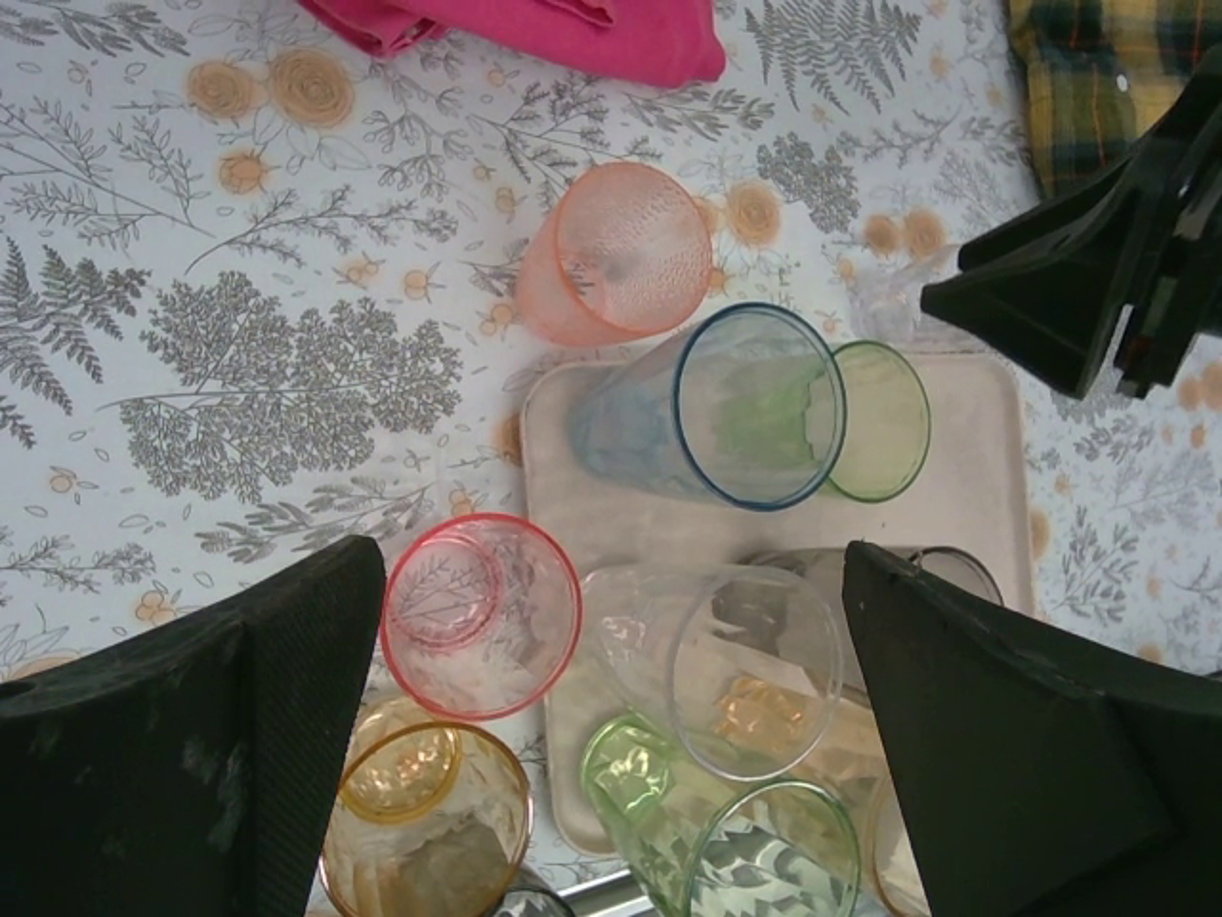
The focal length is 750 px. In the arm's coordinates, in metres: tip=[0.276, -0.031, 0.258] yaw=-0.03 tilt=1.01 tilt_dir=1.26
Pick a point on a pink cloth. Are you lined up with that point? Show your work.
Pink cloth: pixel (659, 42)
Going straight down, the gripper lands at: (416, 531)
Gap right in the image ~ 0.123 m
Gap up in the image ~ 0.273 m
Image right, in the arm's axes = (cos(yaw), sin(yaw)) = (cos(-0.03), sin(-0.03)) = (1.000, -0.030)
Image up, in the arm's axes = (-sin(yaw), cos(yaw)) = (0.030, 1.000)
Move = gap right * image right + gap up * image up = 0.123 * (1.000, -0.030) + 0.273 * (0.030, 1.000) = (0.131, 0.269) m
Target = tip + move = (0.276, -0.031) + (0.131, 0.269) = (0.407, 0.238) m
Distance to move = sqrt(0.131**2 + 0.269**2) = 0.299 m
Lined up (within 0.02 m)? 0.299 >= 0.02, so no
